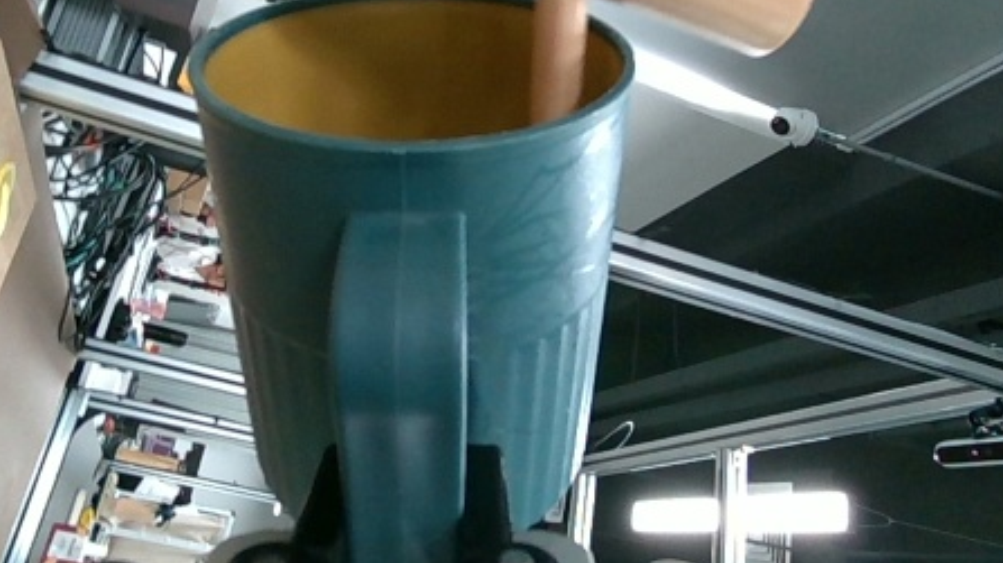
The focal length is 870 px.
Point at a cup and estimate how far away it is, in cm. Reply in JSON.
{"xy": [418, 234], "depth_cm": 12.1}
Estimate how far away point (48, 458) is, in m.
2.143
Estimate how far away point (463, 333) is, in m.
0.114
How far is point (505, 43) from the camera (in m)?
0.190
